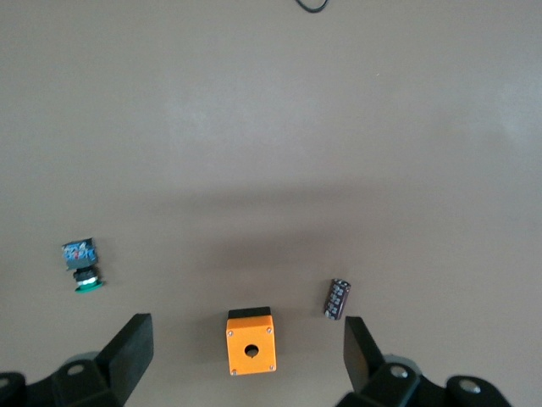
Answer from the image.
* **the orange box physical width:** 0.07 m
* **viewer distance to the orange box:** 0.50 m
